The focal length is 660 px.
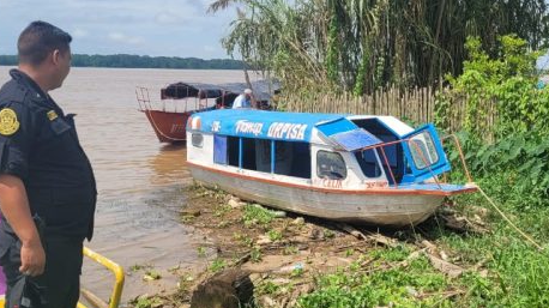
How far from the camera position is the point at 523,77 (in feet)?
46.1

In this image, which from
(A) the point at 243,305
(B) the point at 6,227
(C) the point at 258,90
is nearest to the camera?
(B) the point at 6,227

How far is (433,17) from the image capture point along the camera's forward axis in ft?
55.8

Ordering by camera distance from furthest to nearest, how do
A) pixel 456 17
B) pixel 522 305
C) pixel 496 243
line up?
pixel 456 17, pixel 496 243, pixel 522 305

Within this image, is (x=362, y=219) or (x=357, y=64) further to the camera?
(x=357, y=64)

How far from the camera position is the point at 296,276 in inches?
341

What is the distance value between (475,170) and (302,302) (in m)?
6.40

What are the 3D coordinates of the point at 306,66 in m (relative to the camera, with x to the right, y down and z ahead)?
(0.90, -2.48, 18.79)

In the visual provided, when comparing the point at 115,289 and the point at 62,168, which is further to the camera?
the point at 115,289

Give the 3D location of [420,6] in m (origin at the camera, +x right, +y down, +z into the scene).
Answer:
(3.70, -3.74, 16.79)

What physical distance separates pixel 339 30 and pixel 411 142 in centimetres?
717

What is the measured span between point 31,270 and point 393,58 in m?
14.9

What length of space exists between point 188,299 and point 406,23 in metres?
11.0

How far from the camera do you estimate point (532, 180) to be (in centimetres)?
1082

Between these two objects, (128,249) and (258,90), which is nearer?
(128,249)

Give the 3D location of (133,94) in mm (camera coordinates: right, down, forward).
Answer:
(-14837, -6322, 70449)

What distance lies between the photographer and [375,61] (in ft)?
56.3

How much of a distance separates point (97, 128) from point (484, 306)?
97.4ft

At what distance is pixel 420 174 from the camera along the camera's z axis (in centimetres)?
1092

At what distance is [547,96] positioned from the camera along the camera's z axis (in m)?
11.9

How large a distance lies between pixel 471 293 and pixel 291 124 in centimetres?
581

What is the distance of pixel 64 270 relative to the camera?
11.0 ft

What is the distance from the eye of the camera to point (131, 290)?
30.3ft
